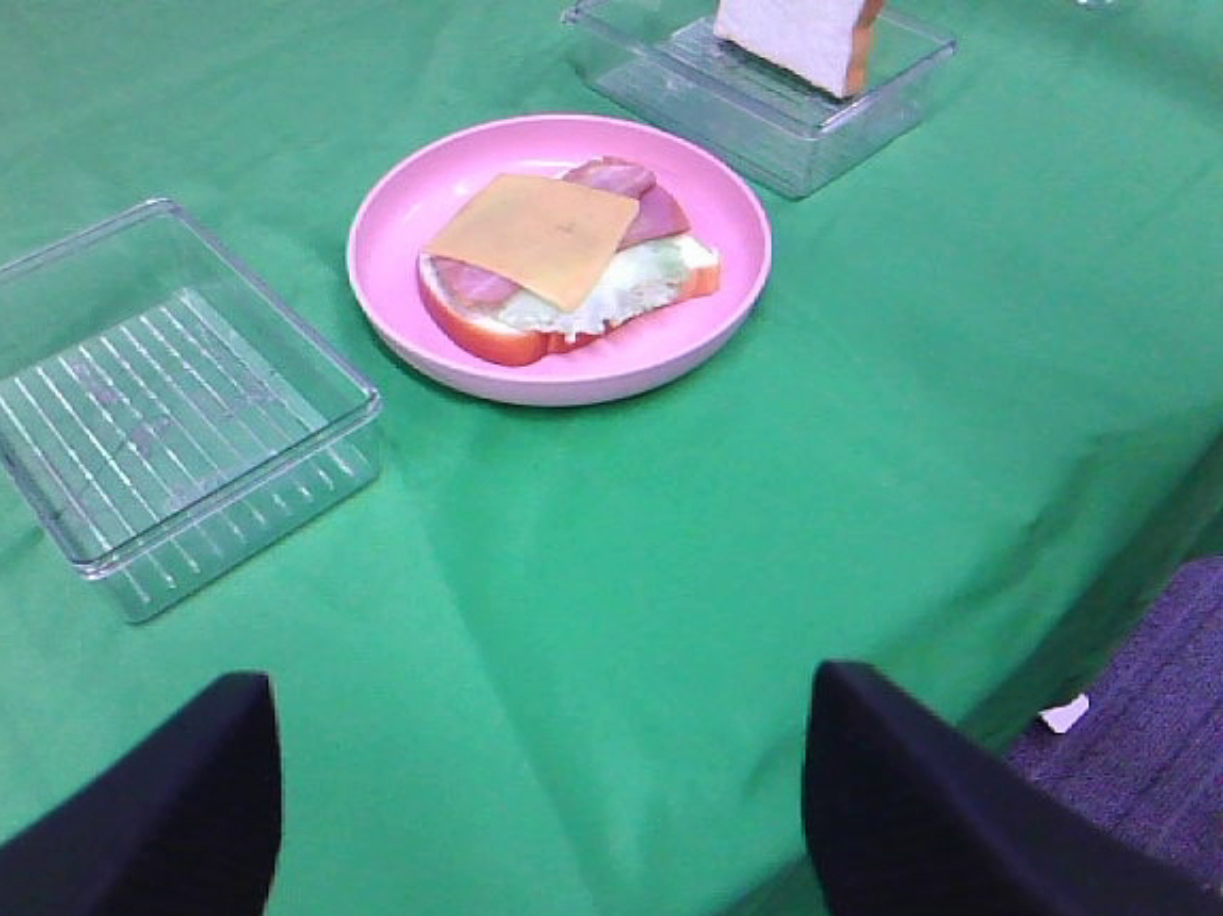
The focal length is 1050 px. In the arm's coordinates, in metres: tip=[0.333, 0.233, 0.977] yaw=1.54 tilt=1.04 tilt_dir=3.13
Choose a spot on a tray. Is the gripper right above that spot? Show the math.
Tray: pixel (148, 407)
Going straight down, the gripper lands: below the picture
Offset right in the picture ≈ -0.187 m
Offset up in the picture ≈ 0.281 m
Picture right, in the arm's axes = (cos(yaw), sin(yaw)) = (cos(1.54), sin(1.54)) = (0.031, 1.000)
Picture up, in the arm's axes = (-sin(yaw), cos(yaw)) = (-1.000, 0.031)
Move = offset right × picture right + offset up × picture up = -0.187 × (0.031, 1.000) + 0.281 × (-1.000, 0.031) = (-0.287, -0.178) m
Goal = tip + move = (0.333, 0.233) + (-0.287, -0.178) = (0.046, 0.055) m
Distance to move = √((-0.287)² + (-0.178)²) = 0.338 m
Lined up (within 0.02 m)? 0.338 ≥ 0.02, so no
